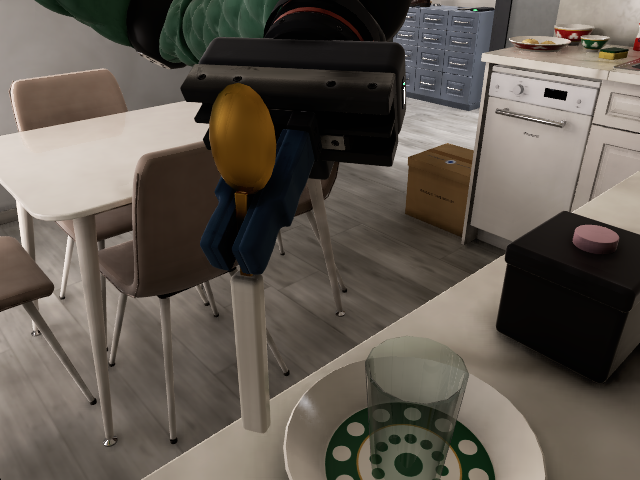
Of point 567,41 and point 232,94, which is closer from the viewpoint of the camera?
point 232,94

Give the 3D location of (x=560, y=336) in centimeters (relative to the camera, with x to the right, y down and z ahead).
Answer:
(23.8, 9.5, 52.6)

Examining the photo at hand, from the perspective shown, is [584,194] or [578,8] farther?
[578,8]

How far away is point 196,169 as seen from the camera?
1241mm

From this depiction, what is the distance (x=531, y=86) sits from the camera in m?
2.114

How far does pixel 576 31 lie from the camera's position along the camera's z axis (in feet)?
7.480

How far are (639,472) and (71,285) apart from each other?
2317 millimetres

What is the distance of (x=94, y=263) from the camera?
1.379 metres

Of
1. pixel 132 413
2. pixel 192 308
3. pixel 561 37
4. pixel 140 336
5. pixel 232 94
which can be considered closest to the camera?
pixel 232 94

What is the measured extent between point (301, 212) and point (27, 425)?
1.106 metres

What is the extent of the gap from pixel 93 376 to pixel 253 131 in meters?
1.836

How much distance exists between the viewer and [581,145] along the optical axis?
6.710 ft

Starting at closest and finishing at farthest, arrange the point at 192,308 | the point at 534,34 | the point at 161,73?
1. the point at 192,308
2. the point at 534,34
3. the point at 161,73

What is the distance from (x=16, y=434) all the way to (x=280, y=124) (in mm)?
1720

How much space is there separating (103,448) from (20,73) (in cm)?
201.8

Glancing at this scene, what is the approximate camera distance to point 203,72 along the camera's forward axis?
0.929 feet

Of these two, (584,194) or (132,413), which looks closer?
(132,413)

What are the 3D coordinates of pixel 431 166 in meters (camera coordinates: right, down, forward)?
(0.560, -0.369, 2.672)

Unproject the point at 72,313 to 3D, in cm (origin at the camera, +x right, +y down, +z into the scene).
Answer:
(-99.5, 29.6, 213.8)

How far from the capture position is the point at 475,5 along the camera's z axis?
4784 mm

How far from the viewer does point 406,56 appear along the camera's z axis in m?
5.028

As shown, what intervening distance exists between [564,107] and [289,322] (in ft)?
4.417

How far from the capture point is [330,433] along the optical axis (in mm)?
457
